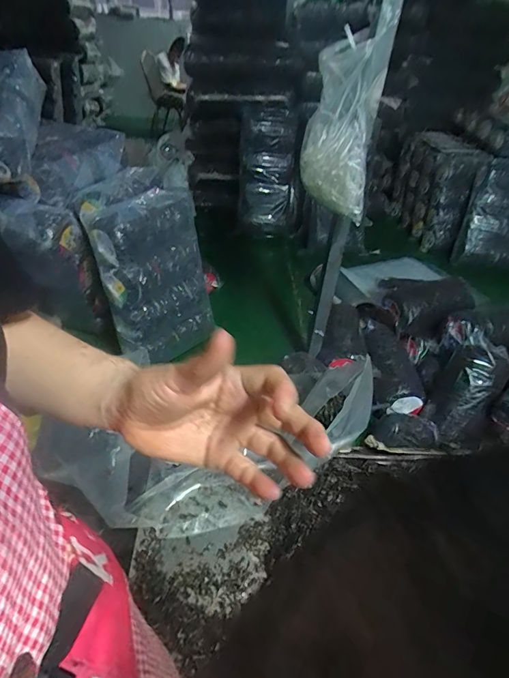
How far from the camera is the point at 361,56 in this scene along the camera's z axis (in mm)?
1031

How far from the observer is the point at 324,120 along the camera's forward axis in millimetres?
1169

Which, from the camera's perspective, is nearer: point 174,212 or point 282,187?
point 174,212

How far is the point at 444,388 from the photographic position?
1.59 meters

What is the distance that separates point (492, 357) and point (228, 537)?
3.744 feet

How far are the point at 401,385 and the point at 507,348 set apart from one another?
1.464 feet

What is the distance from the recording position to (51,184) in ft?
4.85

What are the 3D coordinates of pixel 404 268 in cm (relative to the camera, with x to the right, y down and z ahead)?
(93.9, -44.1, 245.8)

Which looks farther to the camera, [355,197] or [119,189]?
[119,189]

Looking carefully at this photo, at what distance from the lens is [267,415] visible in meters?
0.29

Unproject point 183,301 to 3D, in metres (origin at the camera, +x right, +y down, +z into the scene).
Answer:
(-0.332, -0.178, 1.854)

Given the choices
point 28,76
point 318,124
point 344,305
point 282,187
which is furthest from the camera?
point 282,187

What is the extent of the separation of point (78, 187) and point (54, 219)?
15.5cm

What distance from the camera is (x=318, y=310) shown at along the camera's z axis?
5.858 feet

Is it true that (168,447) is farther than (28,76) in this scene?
No

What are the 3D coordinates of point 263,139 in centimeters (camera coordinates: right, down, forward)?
(5.8, -126.1, 248.9)

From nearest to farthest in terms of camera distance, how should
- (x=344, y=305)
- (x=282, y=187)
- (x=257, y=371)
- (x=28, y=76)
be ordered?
(x=257, y=371), (x=28, y=76), (x=344, y=305), (x=282, y=187)

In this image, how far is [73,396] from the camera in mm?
322

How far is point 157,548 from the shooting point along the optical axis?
0.72 meters

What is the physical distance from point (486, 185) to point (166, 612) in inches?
90.53

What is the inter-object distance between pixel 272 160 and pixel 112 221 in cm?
153.8

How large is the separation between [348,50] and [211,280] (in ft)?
4.63

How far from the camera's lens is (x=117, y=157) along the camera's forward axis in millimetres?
1657
